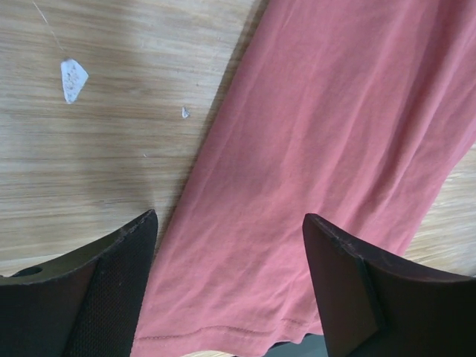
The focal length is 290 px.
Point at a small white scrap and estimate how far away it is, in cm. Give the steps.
Position in the image: (75, 76)
Edges: (73, 59), (76, 98)
Apparent size = √((76 - 73)² + (98 - 59)²) = 39 px
Real size ≈ 1.5 cm
Distance = focal length × real size / apparent size = 290 × 1.5 / 39 = 11.2 cm
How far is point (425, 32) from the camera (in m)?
0.173
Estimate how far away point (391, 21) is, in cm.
16.0
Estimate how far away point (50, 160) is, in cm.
12.1
